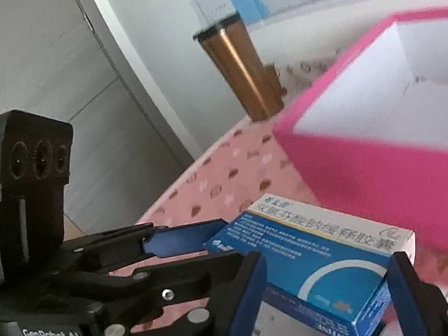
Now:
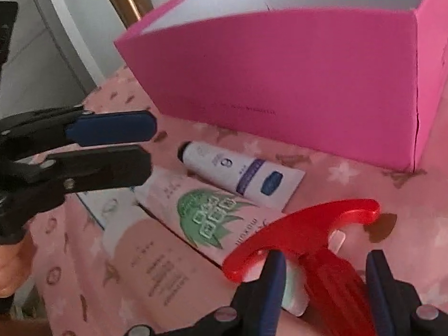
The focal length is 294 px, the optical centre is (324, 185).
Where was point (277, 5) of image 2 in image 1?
[425, 73]
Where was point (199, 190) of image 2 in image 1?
out of view
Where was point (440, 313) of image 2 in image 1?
on the gripper
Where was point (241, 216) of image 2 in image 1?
out of view
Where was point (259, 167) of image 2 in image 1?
out of view
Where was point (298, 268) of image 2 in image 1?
out of view
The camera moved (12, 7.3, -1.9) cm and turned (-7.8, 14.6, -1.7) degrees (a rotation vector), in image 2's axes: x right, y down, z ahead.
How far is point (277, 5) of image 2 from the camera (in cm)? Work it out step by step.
In image 1: (425, 73)
Lens distortion: too large to triangulate
Depth by eye: about 37.2 cm
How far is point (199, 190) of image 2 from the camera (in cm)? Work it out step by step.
In image 1: out of view, so can't triangulate
Depth by eye: about 16.8 cm
